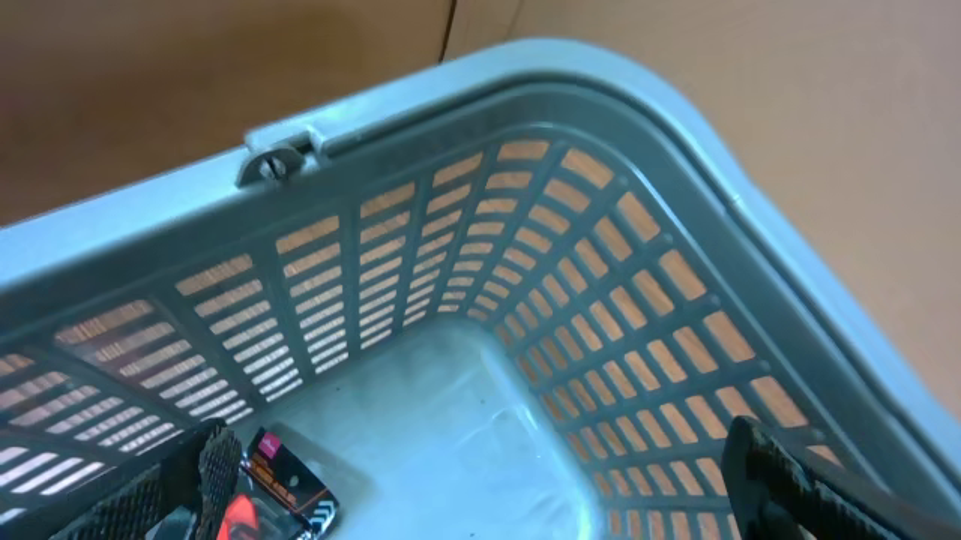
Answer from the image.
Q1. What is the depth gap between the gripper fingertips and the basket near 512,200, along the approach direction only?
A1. 0.190 meters.

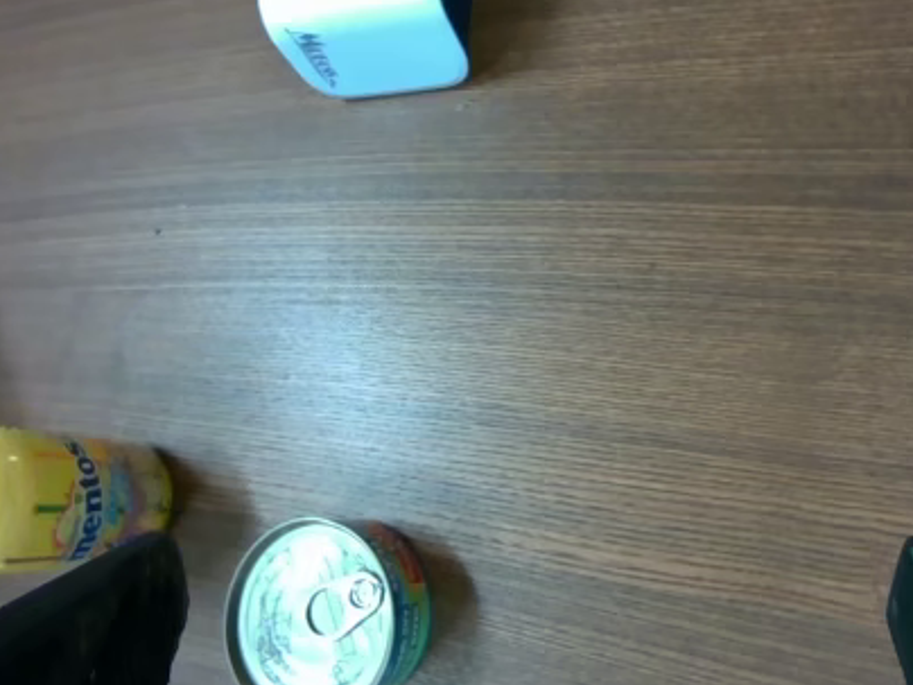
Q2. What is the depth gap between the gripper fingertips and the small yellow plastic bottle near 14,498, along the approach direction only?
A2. 0.145 meters.

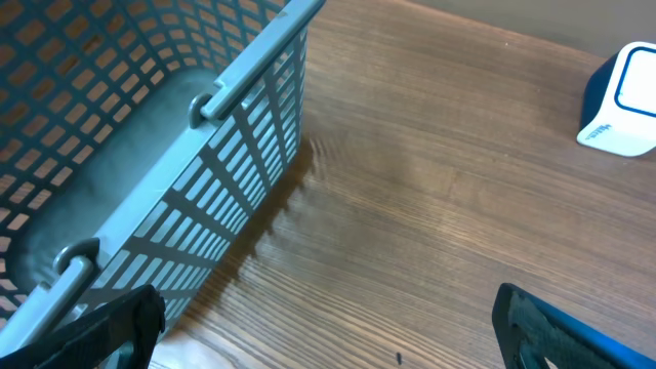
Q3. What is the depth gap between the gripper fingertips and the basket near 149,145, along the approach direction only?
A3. 0.364 meters.

